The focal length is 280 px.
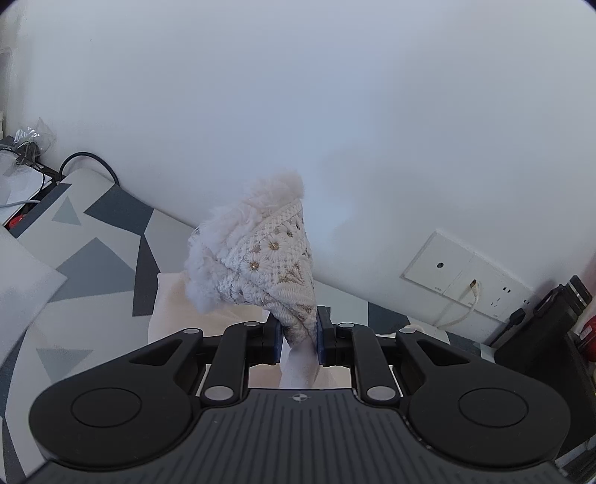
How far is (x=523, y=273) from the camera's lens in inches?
14.81

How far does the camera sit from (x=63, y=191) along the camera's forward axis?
0.30 meters

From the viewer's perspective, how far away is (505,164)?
0.966 ft

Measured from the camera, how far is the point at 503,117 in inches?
10.37

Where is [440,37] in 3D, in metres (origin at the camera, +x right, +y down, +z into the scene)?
(0.170, -0.252, 0.229)

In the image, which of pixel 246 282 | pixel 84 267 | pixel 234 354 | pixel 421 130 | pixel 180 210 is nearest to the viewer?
pixel 234 354

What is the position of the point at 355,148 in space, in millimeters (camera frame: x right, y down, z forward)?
(69, -119, 315)

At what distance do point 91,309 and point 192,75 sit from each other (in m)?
0.30

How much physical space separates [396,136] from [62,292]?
1.379 feet

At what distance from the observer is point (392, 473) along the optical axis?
0.04 metres

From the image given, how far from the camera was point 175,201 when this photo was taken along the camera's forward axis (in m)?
0.37

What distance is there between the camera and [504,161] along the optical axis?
0.961 ft

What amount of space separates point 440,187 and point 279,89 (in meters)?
0.24

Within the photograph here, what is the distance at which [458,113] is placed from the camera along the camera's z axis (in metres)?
0.27

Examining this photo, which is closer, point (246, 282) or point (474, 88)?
point (246, 282)

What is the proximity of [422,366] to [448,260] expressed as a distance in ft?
1.18

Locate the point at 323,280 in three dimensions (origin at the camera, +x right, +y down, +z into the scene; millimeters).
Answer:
(38, 49, 414)

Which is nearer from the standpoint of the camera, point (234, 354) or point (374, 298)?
point (234, 354)

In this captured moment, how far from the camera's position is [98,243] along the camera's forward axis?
0.935 feet

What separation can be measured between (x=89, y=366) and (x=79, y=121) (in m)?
0.38

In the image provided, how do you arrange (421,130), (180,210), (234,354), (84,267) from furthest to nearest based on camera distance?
(180,210), (421,130), (84,267), (234,354)

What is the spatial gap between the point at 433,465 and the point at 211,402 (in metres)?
0.05

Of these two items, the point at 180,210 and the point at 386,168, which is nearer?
the point at 386,168
